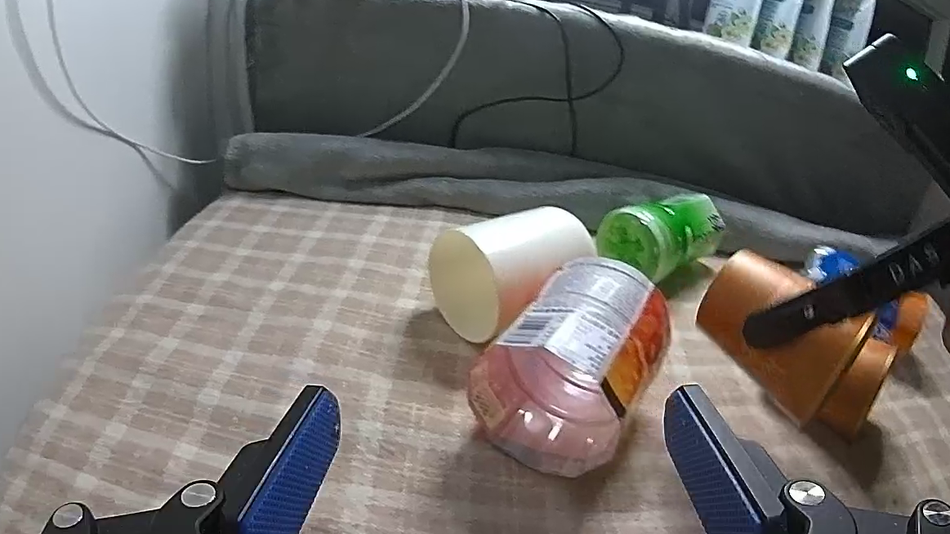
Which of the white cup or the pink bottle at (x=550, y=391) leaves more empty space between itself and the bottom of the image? The white cup
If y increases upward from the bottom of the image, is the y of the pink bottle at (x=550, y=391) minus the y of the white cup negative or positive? Negative
